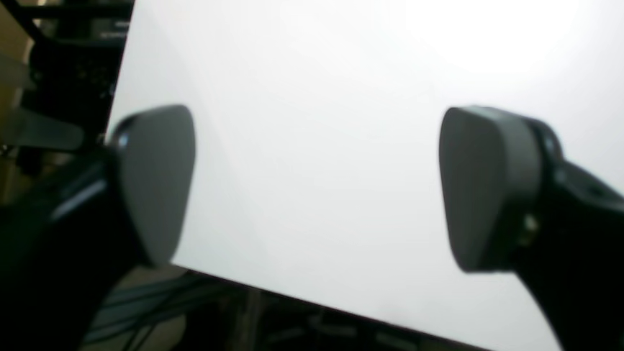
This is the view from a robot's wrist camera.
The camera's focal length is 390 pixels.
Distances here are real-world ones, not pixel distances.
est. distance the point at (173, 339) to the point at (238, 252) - 104 centimeters
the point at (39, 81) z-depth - 99 centimeters
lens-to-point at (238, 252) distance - 26 centimeters
